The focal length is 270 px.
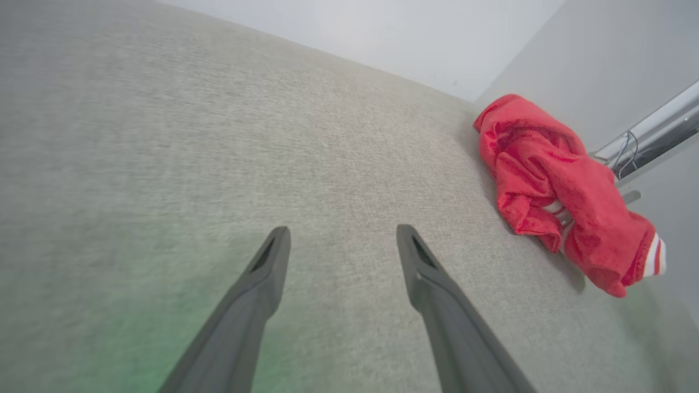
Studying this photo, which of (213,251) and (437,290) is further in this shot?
(213,251)

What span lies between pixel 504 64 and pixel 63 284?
685 mm

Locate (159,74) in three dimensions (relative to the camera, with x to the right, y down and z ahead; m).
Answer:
(-0.144, -0.089, 0.201)

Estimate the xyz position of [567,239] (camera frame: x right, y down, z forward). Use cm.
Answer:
(21.1, 4.8, 25.1)

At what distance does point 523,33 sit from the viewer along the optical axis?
489mm

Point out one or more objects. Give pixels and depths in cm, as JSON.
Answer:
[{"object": "garment", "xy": [562, 196], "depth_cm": 24.6}]

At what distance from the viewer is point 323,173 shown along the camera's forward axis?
0.646 feet

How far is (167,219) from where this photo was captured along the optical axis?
13.6 cm

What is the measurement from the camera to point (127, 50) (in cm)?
20.6

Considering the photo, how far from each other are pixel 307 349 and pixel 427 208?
14.0 centimetres

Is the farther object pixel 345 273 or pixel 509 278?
pixel 509 278

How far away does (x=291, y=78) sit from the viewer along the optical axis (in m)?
0.266

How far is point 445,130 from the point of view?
0.331 meters

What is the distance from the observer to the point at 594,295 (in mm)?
251

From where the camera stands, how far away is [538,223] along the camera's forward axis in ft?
0.815

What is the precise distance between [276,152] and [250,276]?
12.8 cm

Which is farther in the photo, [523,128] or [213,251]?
[523,128]

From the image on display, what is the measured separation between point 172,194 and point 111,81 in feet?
0.359
